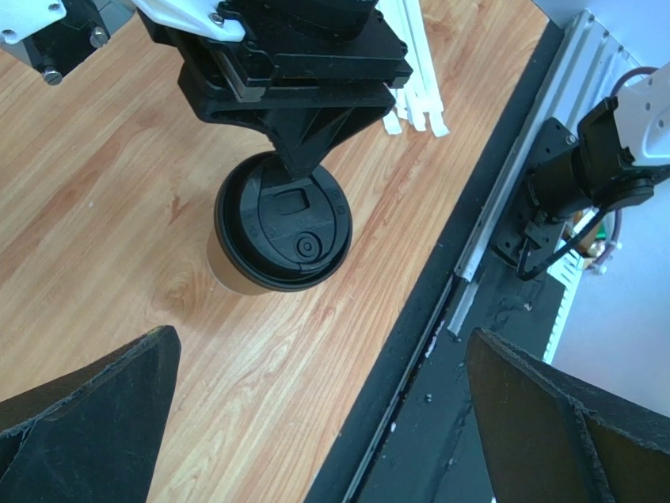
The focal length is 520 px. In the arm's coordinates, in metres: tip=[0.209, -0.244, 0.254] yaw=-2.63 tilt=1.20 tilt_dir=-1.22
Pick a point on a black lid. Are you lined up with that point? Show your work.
Black lid: pixel (283, 219)
Where the gripper would land if it went straight down: (190, 393)
Gap right in the image ≈ 0.029 m
Gap up in the image ≈ 0.096 m
Image right, in the arm's axes = (cos(yaw), sin(yaw)) = (cos(-2.63), sin(-2.63)) = (-0.872, -0.490)
Image up, in the arm's axes = (-sin(yaw), cos(yaw)) = (0.490, -0.872)
Move = gap right × image right + gap up × image up = 0.029 × (-0.872, -0.490) + 0.096 × (0.490, -0.872) = (0.022, -0.098) m
New position = tip + move = (0.209, -0.244) + (0.022, -0.098) = (0.231, -0.342) m
Distance to move = √(0.022² + (-0.098)²) = 0.100 m
Lined up (within 0.02 m)? 0.100 ≥ 0.02, so no
